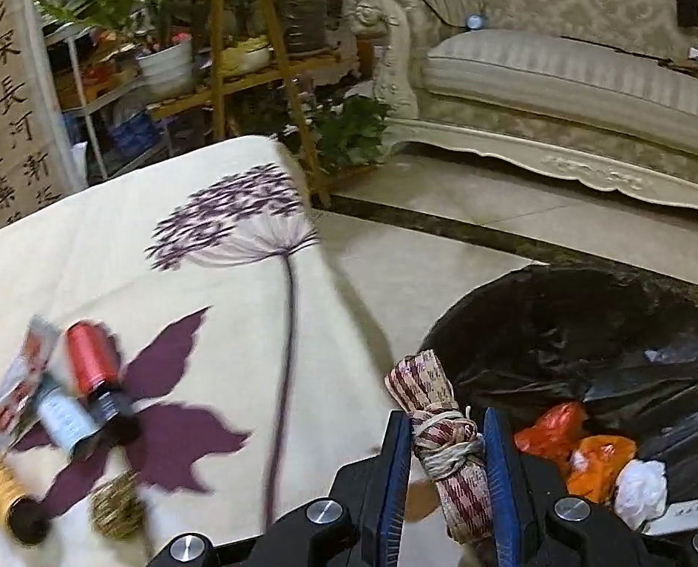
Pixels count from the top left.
<question>What's the camera's distance to point (285, 117), in centimeters? Roughly is fine. Don't use digits.</question>
<answer>one hundred thirty-four centimetres</answer>
<question>What's the distance to point (427, 71) from the camera position, in centimeters? Roughly is fine. Don't use digits.</question>
<answer>one hundred thirty-seven centimetres</answer>
<question>Point (689, 327) is how far from the camera, in centimeters? Roughly is fine. Don't use digits.</question>
<answer>twenty-nine centimetres</answer>
<question>Work out which of point (382, 375) and point (138, 157) is closer to the camera.</question>
<answer>point (382, 375)</answer>
<question>Can you tell how far point (337, 283) is from the camera, in centimeters? Roughly is fine. Don't use digits.</question>
<answer>twenty-four centimetres</answer>
<question>how far away is point (518, 225) from the camera in this shot
Give it in centimeters. Roughly is fine. Don't use digits.</question>
<answer>one hundred thirty centimetres</answer>
<question>How far apart, point to point, are point (689, 327) and point (138, 157), in centimeters? Roughly is fine. Don't use digits.</question>
<answer>one hundred forty-eight centimetres</answer>
